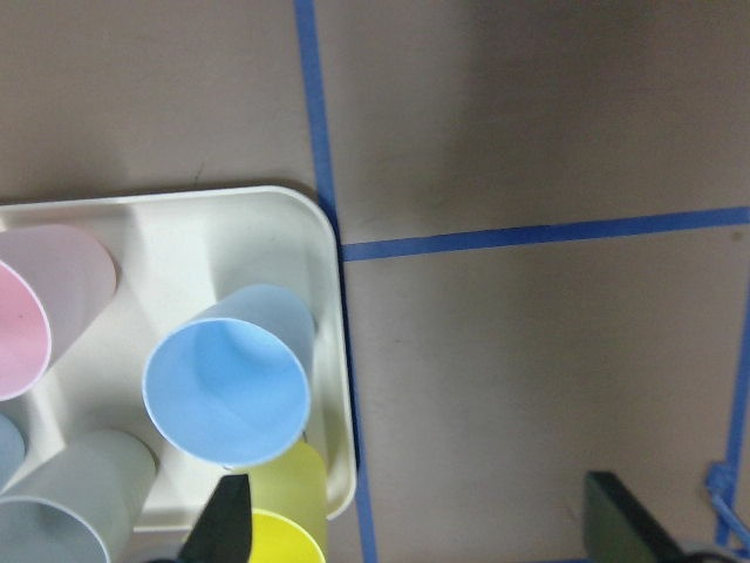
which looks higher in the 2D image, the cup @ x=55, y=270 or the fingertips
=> In the 2D image, the cup @ x=55, y=270 appears higher than the fingertips.
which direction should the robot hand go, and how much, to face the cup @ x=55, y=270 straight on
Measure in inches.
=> Shift it 6.6 in left and 2.1 in up.
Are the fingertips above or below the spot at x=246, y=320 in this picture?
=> The fingertips appear below the spot at x=246, y=320 in the picture.
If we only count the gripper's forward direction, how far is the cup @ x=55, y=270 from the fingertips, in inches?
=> That'd be 4.2 in.
